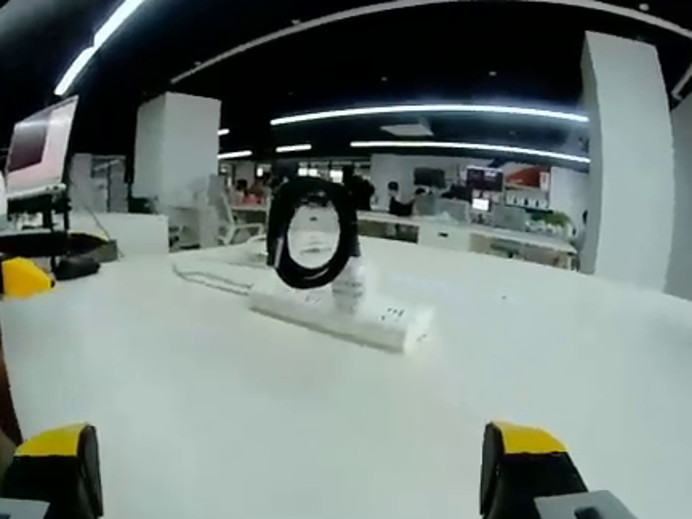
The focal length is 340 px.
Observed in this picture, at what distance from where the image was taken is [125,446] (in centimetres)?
14.1

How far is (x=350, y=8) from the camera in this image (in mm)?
2561

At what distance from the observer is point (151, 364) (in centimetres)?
23.8

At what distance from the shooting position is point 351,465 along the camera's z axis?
0.526ft

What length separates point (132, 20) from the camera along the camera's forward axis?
233.6 centimetres

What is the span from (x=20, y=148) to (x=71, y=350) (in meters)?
0.913

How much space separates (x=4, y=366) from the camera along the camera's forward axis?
0.554ft

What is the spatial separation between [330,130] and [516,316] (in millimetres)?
5538

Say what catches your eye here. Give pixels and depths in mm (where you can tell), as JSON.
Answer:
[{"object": "black coil", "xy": [313, 233]}, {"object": "monitor", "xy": [42, 144], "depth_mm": 608}]

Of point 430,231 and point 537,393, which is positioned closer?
point 537,393

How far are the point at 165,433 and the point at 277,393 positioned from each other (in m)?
0.086

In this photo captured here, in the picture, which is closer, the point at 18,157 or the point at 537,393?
the point at 537,393

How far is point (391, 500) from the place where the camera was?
0.135 meters

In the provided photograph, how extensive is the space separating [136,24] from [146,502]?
4.096 metres

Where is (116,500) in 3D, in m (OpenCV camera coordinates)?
(-0.104, 0.114, 0.102)

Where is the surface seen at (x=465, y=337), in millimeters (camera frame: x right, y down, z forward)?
(135, 83, 357)

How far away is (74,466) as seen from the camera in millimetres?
54

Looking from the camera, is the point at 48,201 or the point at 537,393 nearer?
the point at 537,393
